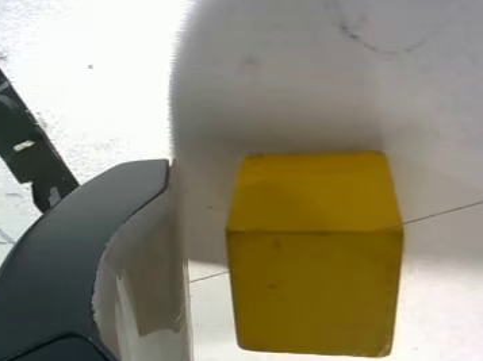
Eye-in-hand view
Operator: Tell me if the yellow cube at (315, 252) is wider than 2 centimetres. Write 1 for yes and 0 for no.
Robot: 1
